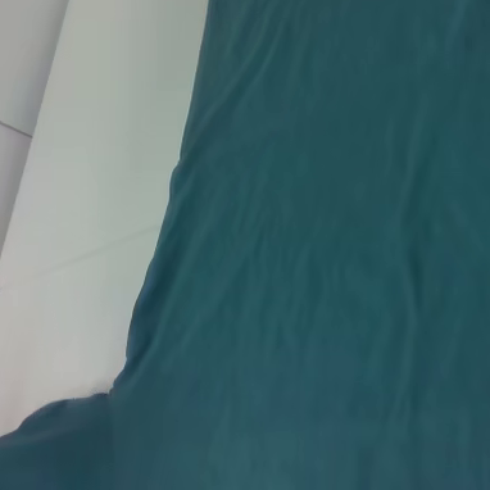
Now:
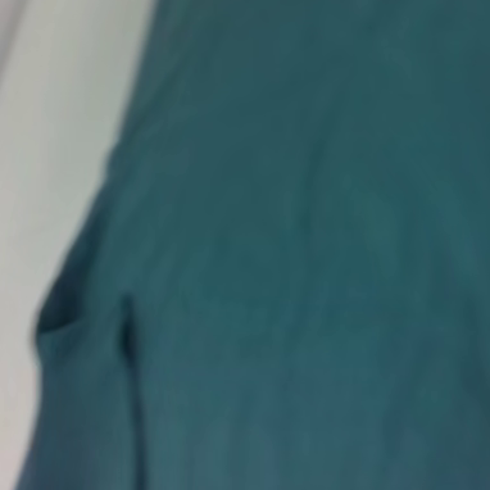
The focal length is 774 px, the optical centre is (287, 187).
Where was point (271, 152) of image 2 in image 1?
[366, 171]
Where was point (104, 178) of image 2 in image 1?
[173, 197]
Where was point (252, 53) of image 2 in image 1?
[332, 61]
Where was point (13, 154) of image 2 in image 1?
[67, 169]
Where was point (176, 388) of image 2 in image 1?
[280, 432]
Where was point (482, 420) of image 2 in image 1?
out of view
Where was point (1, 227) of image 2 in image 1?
[62, 247]
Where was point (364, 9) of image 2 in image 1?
[465, 11]
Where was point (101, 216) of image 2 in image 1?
[174, 238]
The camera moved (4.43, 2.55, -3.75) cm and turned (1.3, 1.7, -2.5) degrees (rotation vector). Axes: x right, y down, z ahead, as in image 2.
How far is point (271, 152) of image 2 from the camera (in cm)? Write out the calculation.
Same point in image 1: (366, 171)
Lens distortion: small
With the camera's turn undone = (366, 171) rotated by (-1.3, -1.7, 2.5) degrees = (343, 192)
Disparity in x = 343 − 271 = 72 px
Pixels from centre = 343 − 287 = 56 px
Depth = (focal length × move right − pixels from centre × move ahead) / disparity = (774 × 4.43 − 56 × (-3.75)) / 72 = (3428.82 − (-210)) / 72 = 3638.82 / 72 = 50.5 cm
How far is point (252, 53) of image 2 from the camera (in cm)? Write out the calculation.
Same point in image 1: (332, 61)
Lens distortion: small
With the camera's turn undone = (332, 61) rotated by (-1.3, -1.7, 2.5) degrees = (314, 81)
Disparity in x = 314 − 252 = 62 px
Pixels from centre = 314 − 287 = 27 px
Depth = (focal length × move right − pixels from centre × move ahead) / disparity = (774 × 4.43 − 27 × (-3.75)) / 62 = (3428.82 − (-101.25)) / 62 = 3530.07 / 62 = 56.9 cm
